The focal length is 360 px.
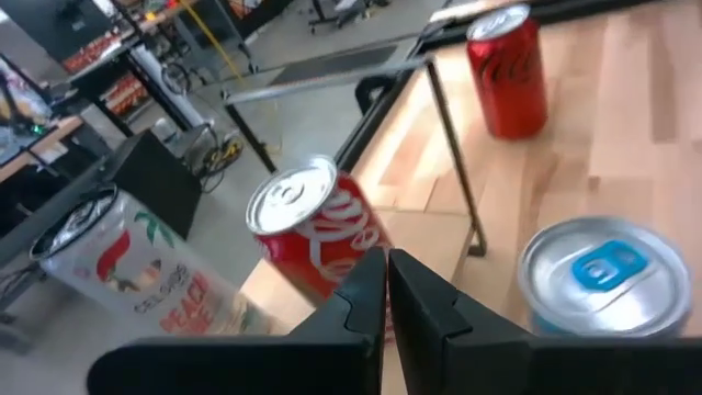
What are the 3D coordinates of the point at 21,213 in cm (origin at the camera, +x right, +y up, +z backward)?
(-200.8, -7.7, -212.1)

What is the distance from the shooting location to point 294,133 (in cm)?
256.8

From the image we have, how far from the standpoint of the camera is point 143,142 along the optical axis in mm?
2158

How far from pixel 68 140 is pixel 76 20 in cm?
85.2

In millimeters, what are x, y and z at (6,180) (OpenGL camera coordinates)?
(-1998, 116, -2020)

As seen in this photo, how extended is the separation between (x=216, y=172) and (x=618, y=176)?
2690 millimetres

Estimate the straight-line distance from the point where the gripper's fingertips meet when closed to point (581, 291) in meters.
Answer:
0.076

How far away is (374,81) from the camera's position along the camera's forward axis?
0.567m

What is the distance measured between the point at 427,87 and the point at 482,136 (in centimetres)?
17.3

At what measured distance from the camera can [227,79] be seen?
390.5 centimetres

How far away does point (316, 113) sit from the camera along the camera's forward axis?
8.701 feet

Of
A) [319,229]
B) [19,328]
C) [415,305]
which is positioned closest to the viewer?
[415,305]

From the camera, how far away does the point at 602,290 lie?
12.5 cm

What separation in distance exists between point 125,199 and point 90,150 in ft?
8.718

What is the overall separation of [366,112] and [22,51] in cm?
422.2

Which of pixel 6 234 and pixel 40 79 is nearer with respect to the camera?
pixel 6 234

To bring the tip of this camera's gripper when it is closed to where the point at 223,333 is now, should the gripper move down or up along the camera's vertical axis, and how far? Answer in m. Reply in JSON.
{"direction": "down", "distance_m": 0.075}

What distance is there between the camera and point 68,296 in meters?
2.290

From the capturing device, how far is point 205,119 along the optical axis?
10.981 feet

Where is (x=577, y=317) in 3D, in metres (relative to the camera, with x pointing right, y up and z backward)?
(0.077, -0.040, -0.122)

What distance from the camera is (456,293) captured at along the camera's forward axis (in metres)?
0.074

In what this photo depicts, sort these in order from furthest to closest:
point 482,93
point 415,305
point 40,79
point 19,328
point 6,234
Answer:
1. point 40,79
2. point 19,328
3. point 6,234
4. point 482,93
5. point 415,305

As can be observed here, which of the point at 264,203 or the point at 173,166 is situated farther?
the point at 173,166

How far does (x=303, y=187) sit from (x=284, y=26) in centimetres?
534.4

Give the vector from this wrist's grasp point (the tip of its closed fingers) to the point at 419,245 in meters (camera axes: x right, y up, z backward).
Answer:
(0.042, -0.017, -0.176)

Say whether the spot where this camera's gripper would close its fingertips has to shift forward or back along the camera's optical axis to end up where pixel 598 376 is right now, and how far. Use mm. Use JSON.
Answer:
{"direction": "back", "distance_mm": 74}

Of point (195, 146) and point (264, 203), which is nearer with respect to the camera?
point (264, 203)
